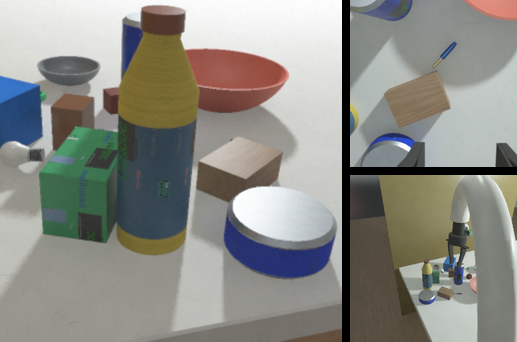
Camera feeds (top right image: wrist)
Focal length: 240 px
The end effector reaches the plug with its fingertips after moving 0.3 inches to the left, 2.1 inches up and 7.8 inches forward.
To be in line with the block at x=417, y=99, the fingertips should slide 1.7 inches to the left.
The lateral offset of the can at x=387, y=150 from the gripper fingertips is 3.4 inches to the left.
